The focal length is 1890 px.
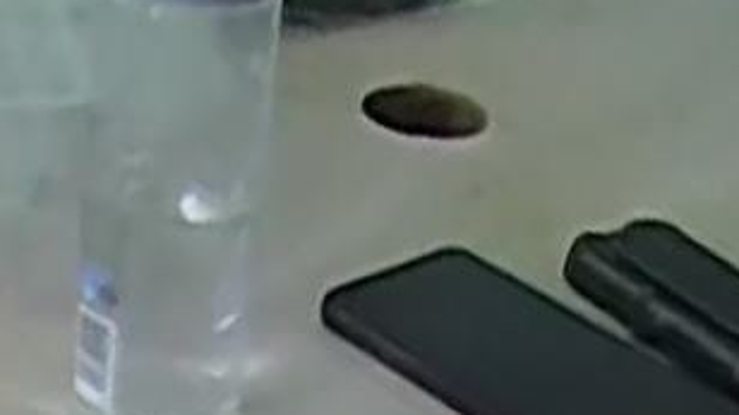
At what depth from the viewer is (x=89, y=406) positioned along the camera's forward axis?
610 mm

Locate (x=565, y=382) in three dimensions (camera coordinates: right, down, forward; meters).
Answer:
(0.072, 0.065, 0.703)

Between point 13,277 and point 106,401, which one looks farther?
point 13,277

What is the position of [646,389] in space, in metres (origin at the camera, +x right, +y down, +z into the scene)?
(0.101, 0.066, 0.694)

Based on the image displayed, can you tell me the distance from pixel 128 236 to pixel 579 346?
8.22 inches

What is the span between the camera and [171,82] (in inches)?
22.71

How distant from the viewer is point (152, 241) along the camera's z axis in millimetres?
586

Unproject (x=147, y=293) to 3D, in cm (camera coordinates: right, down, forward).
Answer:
(-7.0, 2.7, 59.4)

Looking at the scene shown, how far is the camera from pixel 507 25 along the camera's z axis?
1003 mm

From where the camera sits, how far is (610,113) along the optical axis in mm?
980

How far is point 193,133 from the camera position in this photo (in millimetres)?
593

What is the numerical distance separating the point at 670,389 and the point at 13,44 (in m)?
0.294

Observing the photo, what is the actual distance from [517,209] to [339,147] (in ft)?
0.298

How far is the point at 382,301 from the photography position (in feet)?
2.332

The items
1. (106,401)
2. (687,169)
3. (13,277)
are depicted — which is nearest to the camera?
(106,401)

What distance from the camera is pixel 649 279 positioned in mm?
738

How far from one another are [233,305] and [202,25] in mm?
116

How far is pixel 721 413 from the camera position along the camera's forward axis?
682mm

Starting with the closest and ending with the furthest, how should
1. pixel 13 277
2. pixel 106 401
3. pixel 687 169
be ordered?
pixel 106 401, pixel 13 277, pixel 687 169

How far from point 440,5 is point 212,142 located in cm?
40.7

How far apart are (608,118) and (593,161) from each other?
5.7 cm
